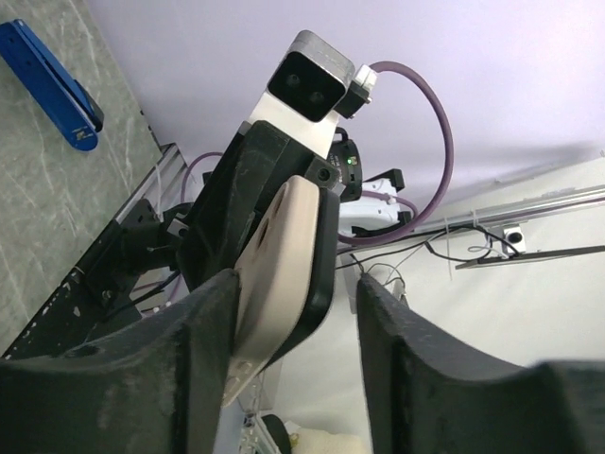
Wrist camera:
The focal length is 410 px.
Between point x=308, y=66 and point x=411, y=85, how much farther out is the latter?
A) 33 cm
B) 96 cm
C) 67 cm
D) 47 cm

D

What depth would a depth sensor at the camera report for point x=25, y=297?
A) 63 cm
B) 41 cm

B

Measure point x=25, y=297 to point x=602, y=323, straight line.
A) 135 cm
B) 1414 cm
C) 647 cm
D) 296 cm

A

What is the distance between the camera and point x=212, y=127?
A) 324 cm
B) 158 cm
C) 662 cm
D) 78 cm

D

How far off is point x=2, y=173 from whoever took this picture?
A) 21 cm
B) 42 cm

B

